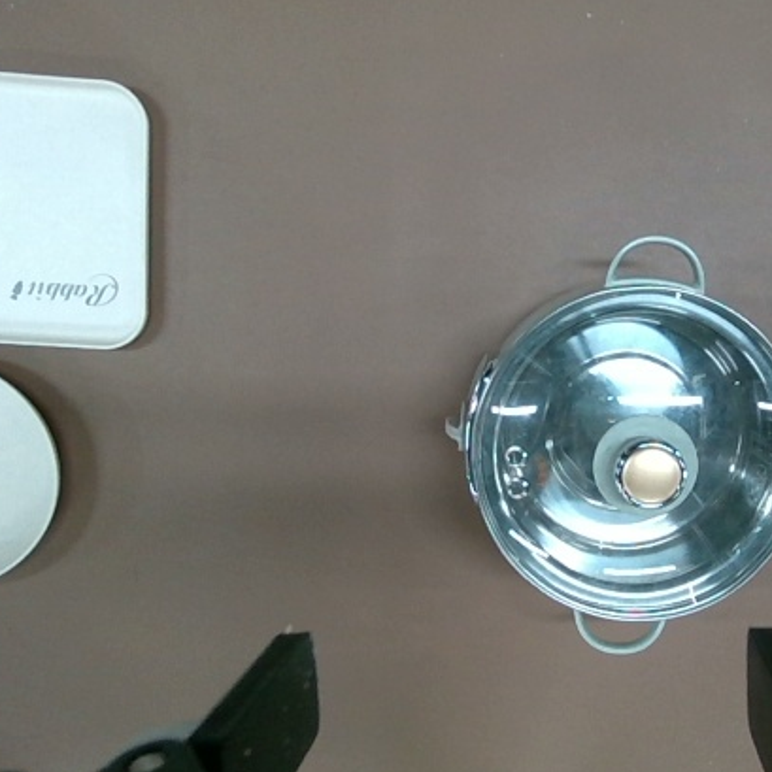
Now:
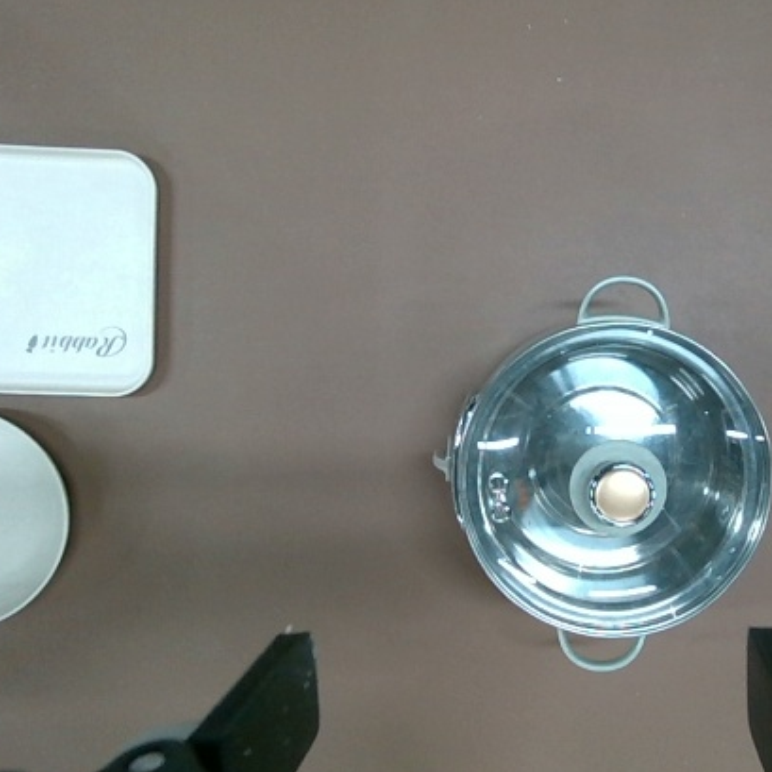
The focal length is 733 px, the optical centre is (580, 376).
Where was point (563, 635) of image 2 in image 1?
[579, 616]
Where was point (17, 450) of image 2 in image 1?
[4, 403]
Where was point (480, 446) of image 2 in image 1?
[495, 412]
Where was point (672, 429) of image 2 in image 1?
[699, 400]
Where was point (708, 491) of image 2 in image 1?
[735, 468]
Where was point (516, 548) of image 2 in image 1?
[533, 525]
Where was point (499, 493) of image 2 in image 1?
[516, 467]
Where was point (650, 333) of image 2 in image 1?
[681, 298]
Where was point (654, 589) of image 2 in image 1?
[674, 569]
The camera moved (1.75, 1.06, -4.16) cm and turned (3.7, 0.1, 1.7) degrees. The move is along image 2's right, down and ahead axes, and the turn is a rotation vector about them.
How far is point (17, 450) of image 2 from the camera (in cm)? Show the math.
Same point in image 1: (4, 403)
Lens distortion: too large to triangulate
Depth ≈ 64.0 cm
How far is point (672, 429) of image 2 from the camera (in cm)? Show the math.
Same point in image 1: (699, 400)
Lens distortion: small
Without the rotation = (699, 400) rotated by (-3.7, -0.1, -1.7) degrees = (700, 444)
Parallax in x = 700 - 672 = 28 px
Pixels from centre = 700 - 580 = 120 px
Depth = (focal length × move right - pixels from centre × move ahead) / parallax = (733 × 1.75 - 120 × (-4.16)) / 28 = (1282.75 - (-499.2)) / 28 = 1781.95 / 28 = 63.6 cm
